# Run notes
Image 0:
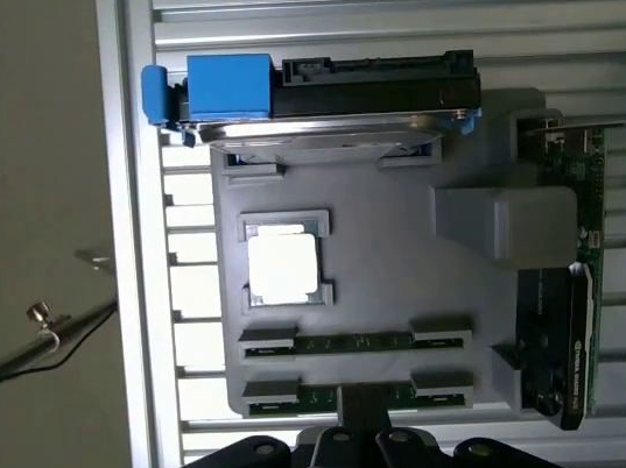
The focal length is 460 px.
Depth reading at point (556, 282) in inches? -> The camera is separated from point (556, 282) by 9.2 inches.
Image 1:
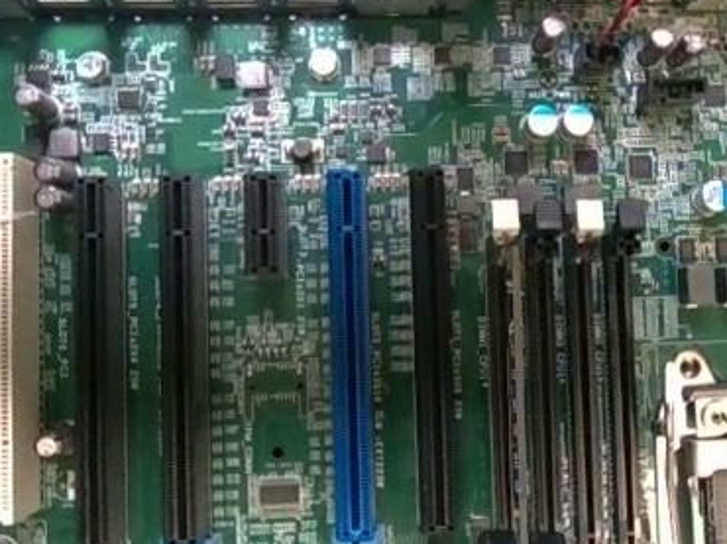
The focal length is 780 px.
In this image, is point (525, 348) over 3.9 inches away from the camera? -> yes
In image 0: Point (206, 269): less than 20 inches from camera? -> yes
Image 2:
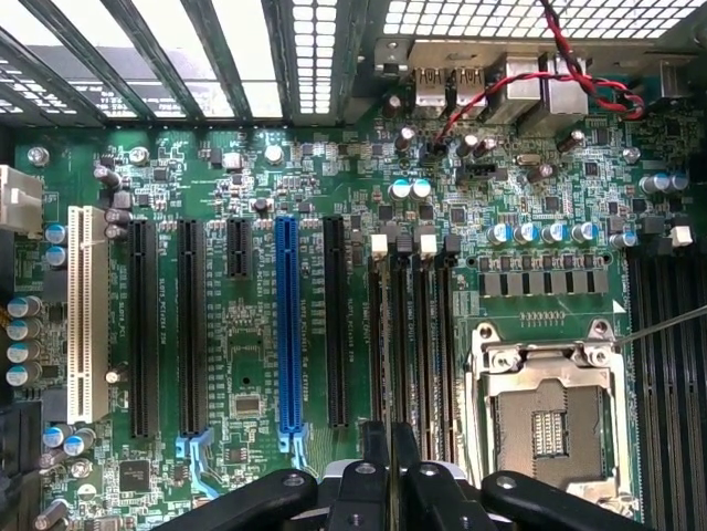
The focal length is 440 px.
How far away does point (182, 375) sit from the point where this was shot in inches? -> In this image, the depth of point (182, 375) is roughly 7.1 inches.
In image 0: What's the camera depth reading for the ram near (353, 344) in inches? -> Measured from the camera, the ram near (353, 344) is 11.5 inches away.
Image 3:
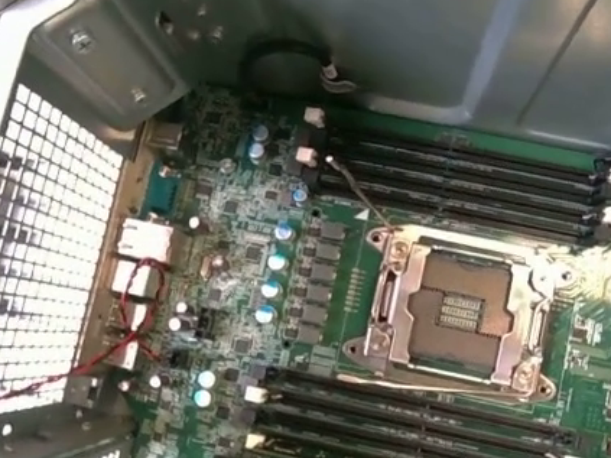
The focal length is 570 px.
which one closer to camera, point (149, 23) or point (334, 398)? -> Between point (149, 23) and point (334, 398), the lens is nearest to point (149, 23).
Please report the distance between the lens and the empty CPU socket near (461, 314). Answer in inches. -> Along the camera's viewing axis, the empty CPU socket near (461, 314) is 10.5 inches out.
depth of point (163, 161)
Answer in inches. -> The camera is separated from point (163, 161) by 11.7 inches.
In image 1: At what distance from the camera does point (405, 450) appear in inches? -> The distance between the lens and point (405, 450) is 7.8 inches.
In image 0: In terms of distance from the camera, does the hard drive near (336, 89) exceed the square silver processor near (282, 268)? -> no
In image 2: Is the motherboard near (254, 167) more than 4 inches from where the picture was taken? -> yes
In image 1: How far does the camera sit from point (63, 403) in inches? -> The camera depth at point (63, 403) is 7.9 inches.
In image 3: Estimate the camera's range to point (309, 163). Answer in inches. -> The picture puts point (309, 163) at a depth of 11.0 inches.
